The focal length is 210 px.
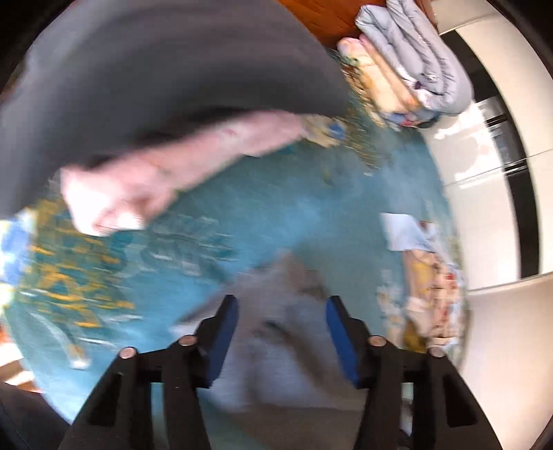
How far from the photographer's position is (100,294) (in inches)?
5.01

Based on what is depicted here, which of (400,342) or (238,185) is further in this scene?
(400,342)

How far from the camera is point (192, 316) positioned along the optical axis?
6.68 inches

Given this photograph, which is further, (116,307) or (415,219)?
(415,219)

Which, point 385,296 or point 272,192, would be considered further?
point 385,296

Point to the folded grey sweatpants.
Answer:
(287, 332)

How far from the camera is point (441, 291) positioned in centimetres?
38.3

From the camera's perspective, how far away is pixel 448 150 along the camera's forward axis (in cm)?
107.0

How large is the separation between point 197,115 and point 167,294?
151mm

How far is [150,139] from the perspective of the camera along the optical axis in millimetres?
130

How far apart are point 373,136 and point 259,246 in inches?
20.10

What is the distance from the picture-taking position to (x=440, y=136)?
1.074 m

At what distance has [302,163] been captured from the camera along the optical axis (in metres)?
0.317

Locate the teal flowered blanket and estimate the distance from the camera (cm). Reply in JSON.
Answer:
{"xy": [276, 208], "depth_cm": 26.4}

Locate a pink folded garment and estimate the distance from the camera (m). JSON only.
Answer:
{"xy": [166, 173], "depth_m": 0.154}

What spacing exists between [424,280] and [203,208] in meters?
0.488

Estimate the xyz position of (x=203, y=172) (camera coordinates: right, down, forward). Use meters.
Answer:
(-0.074, -0.055, 0.207)

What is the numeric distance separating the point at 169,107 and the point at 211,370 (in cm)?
13.4

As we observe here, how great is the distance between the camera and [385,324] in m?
0.345

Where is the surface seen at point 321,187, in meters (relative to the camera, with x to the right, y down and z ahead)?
(0.069, -0.058, 0.326)
